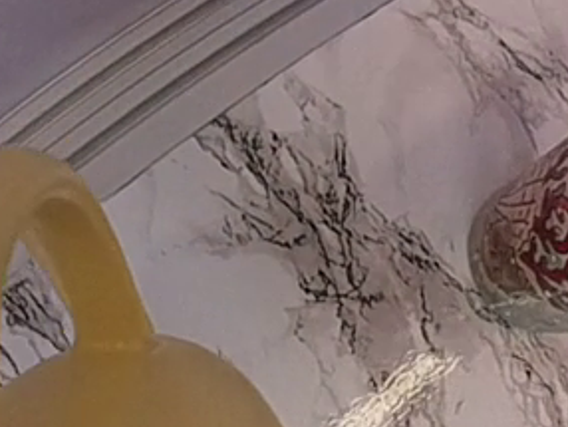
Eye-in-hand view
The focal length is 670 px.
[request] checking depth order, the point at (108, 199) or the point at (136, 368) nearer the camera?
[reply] the point at (136, 368)
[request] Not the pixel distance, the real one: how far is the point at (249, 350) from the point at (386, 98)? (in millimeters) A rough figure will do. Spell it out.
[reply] one hundred thirty-six millimetres
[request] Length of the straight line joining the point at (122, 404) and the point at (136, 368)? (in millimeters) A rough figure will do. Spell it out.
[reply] fifteen millimetres
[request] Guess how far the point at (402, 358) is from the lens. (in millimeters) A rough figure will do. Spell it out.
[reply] two hundred ninety-one millimetres
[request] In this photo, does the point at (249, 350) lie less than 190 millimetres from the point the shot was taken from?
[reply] no
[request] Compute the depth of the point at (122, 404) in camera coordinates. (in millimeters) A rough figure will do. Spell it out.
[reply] ninety millimetres
